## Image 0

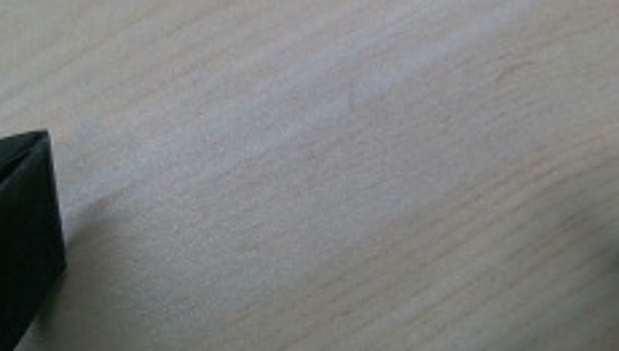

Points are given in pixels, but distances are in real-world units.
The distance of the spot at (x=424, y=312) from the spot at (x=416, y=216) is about 1.6 cm.
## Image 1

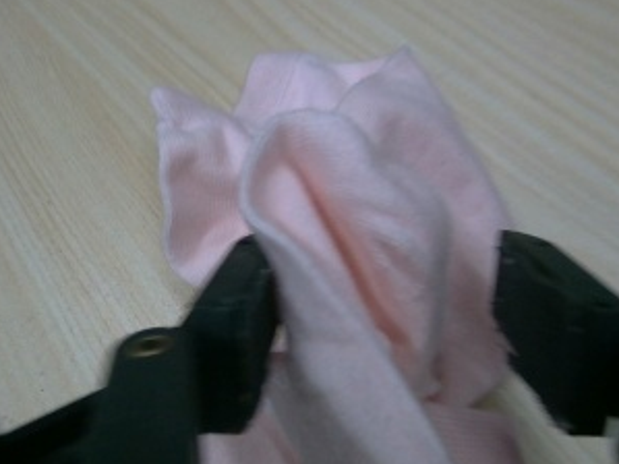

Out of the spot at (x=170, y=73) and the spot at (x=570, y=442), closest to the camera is the spot at (x=570, y=442).
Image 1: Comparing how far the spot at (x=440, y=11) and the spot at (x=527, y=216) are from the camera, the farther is the spot at (x=440, y=11).
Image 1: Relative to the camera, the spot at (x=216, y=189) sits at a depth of 13.4 cm.
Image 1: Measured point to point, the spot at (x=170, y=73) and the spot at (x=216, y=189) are 6.9 cm apart.
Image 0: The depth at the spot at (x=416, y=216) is 10.3 cm.
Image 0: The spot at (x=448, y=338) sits 9.6 cm from the camera.
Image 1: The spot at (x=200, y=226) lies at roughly 13.2 cm from the camera.
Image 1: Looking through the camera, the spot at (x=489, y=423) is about 9.0 cm away.
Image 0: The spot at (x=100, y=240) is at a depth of 10.0 cm.
